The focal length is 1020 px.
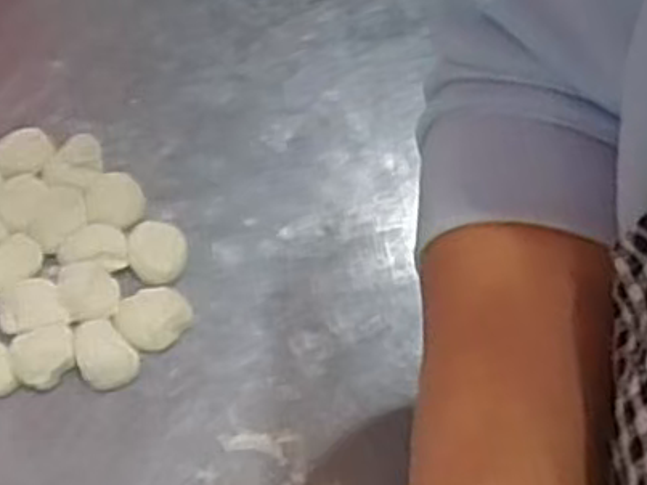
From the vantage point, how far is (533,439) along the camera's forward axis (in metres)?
0.281

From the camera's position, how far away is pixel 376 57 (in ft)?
2.161

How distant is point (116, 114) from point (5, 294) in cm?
13.8

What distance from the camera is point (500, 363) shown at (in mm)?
296

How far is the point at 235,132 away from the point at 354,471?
0.220m

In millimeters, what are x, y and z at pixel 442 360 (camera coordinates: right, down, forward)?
(34, 34, 303)

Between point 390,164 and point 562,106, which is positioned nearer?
point 562,106

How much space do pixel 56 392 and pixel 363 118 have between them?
0.250 m

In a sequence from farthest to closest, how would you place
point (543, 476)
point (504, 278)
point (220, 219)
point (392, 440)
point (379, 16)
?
point (379, 16), point (220, 219), point (392, 440), point (504, 278), point (543, 476)

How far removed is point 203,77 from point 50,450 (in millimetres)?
252

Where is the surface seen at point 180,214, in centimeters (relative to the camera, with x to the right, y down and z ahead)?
(-8.4, -1.7, 59.6)

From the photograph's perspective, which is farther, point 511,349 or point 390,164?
point 390,164

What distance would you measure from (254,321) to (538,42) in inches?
10.99

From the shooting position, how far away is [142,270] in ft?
1.854

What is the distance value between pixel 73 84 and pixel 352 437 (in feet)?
0.936

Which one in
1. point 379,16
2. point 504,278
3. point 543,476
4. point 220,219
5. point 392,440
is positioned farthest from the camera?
point 379,16

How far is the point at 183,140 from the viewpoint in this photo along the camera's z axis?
62.0cm

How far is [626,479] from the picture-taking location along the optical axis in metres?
0.272

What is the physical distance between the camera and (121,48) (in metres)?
0.656

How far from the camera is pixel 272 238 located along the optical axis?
593mm

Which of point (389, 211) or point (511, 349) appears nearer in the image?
point (511, 349)

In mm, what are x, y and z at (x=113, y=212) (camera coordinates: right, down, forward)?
(-122, -17, 582)

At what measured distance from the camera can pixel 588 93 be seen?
0.328m
